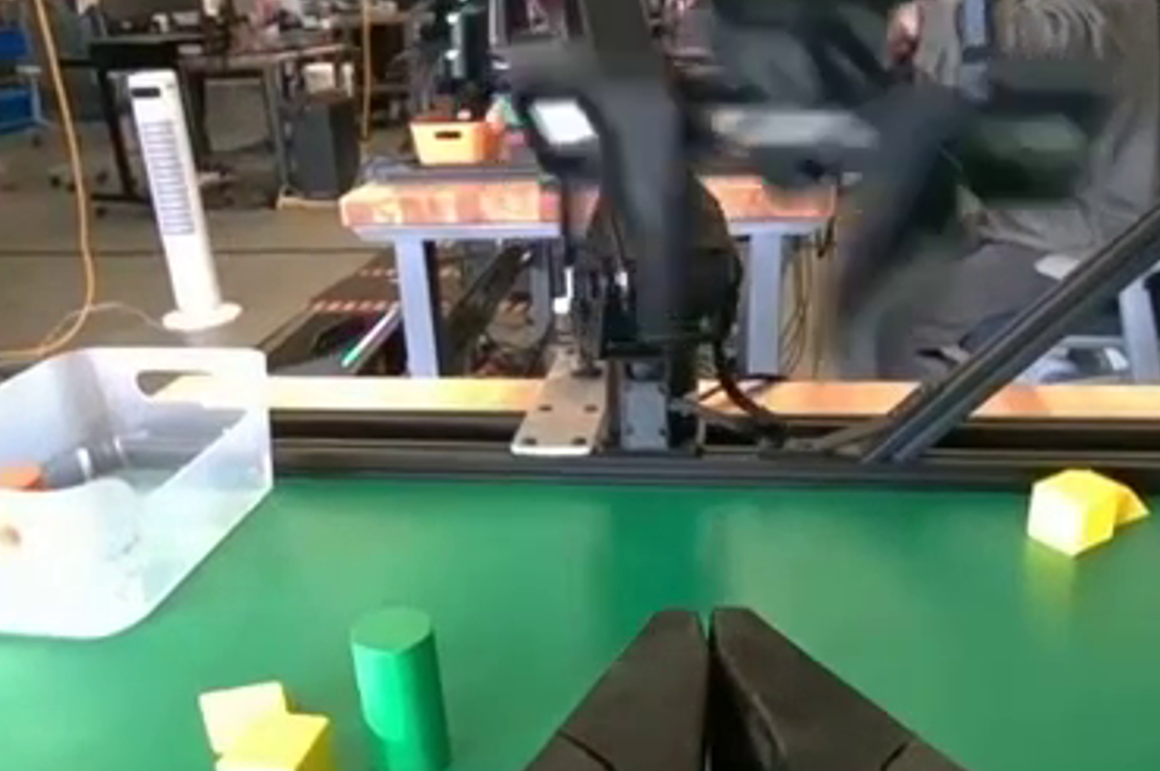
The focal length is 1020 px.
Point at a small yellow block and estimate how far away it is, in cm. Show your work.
Location: (1083, 503)
Endpoints: (1029, 533), (1121, 486)
Size in the image = √((1121 - 1029)² + (533 - 486)²) = 103 px
Physical size ≈ 5.1 cm
Depth = focal length × physical size / size in the image = 1020 × 5.1 / 103 = 50.5 cm
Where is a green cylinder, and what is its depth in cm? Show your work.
Location: (399, 678)
Endpoints: (362, 701), (439, 689)
Size in the image = √((439 - 362)² + (701 - 689)²) = 78 px
Physical size ≈ 2.8 cm
Depth = focal length × physical size / size in the image = 1020 × 2.8 / 78 = 36.6 cm
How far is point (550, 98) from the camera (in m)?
0.334
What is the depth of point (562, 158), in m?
0.362
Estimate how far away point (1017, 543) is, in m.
0.527
